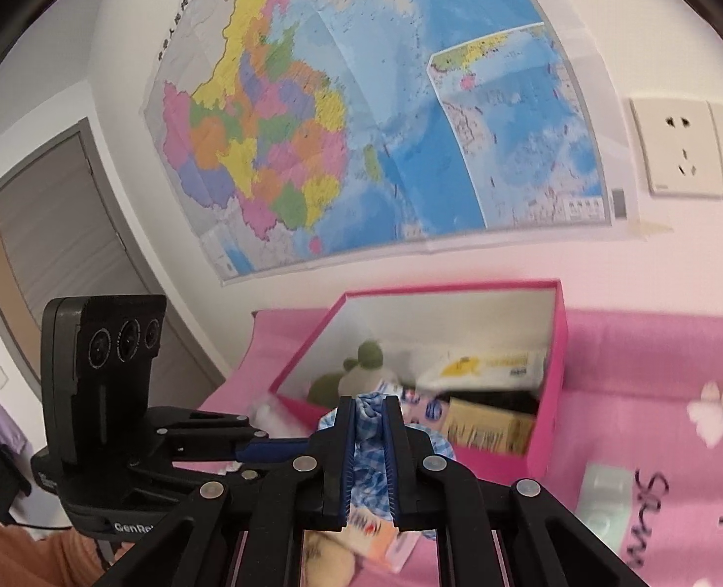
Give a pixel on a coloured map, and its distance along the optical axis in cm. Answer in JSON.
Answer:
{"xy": [368, 119], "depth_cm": 29.5}

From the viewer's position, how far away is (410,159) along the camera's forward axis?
0.977 feet

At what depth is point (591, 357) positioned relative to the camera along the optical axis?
0.783ft

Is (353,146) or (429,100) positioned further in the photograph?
(353,146)

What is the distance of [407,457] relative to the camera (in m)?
0.075

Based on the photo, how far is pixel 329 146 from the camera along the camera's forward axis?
1.137ft

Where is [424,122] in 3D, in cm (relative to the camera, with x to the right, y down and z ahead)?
(6.0, -17.2, 26.5)

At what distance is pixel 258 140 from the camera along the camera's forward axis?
411 millimetres

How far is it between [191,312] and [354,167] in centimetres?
135.0

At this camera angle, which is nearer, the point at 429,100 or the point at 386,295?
the point at 429,100

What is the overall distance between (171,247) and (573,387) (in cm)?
127.0

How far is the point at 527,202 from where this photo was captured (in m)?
0.248

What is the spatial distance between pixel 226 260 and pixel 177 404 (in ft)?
3.383

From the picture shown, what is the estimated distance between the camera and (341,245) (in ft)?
1.444

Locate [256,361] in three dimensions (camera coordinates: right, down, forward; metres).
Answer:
(-0.226, 0.142, 0.612)

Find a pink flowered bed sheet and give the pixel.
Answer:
(664, 375)

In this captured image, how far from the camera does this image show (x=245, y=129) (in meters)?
0.413

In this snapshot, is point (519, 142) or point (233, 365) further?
point (233, 365)

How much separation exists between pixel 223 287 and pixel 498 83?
2.833ft
